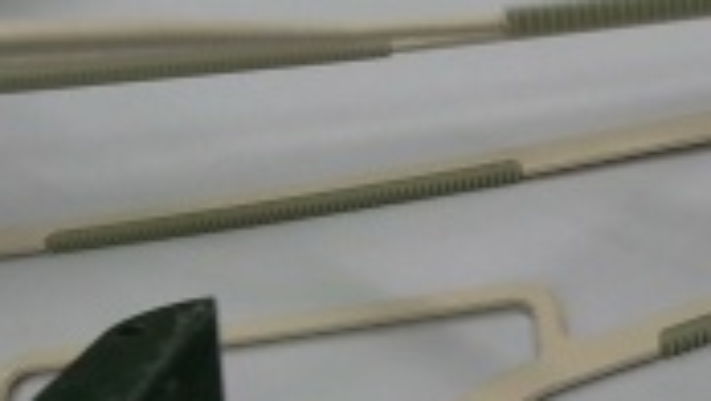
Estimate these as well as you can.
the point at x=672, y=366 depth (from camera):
20 centimetres.
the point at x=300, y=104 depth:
32 centimetres.
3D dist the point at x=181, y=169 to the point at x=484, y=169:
10 centimetres.
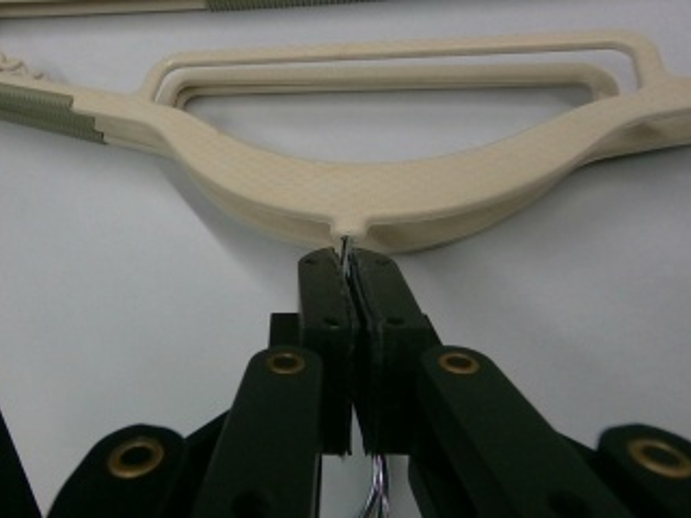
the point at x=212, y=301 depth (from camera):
14 centimetres.
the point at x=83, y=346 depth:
14 centimetres.
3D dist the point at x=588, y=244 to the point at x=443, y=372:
9 centimetres.
